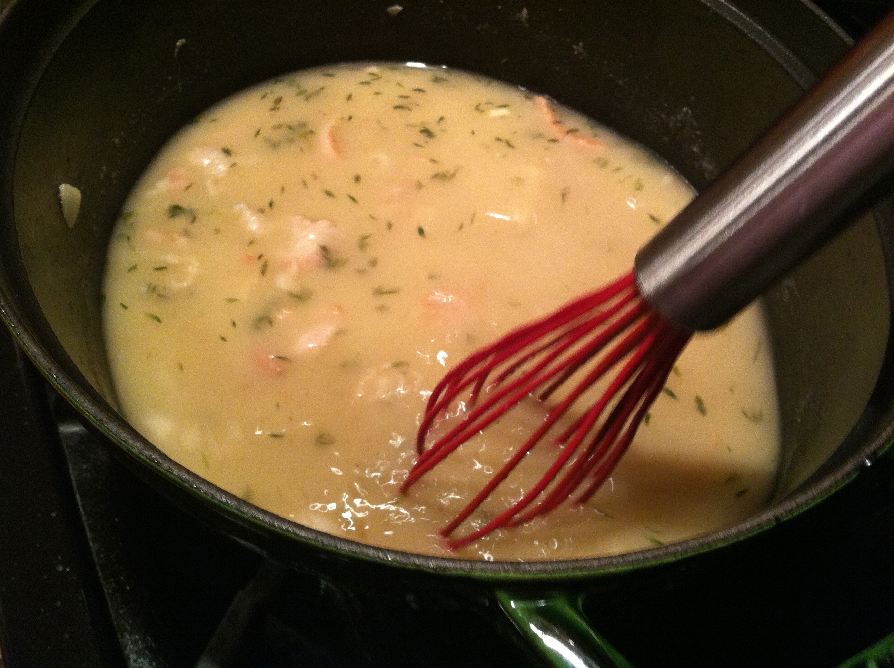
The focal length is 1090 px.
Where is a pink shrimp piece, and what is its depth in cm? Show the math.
Pixel: (306, 250)
Endpoints: (280, 287), (327, 220)
Size in the image = sqrt((327 - 280)**2 + (287 - 220)**2) = 82 px
True size ~ 3.1 cm
Depth = focal length * true size / size in the image = 1090 * 3.1 / 82 = 41.2 cm
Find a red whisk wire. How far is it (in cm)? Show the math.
Pixel: (541, 379)
Endpoints: (401, 489), (656, 315)
Size in the image = sqrt((656 - 401)**2 + (489 - 315)**2) = 309 px
True size ~ 9.3 cm
Depth = focal length * true size / size in the image = 1090 * 9.3 / 309 = 32.8 cm
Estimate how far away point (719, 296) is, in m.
0.27
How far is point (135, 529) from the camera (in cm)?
33.5
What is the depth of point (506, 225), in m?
0.43
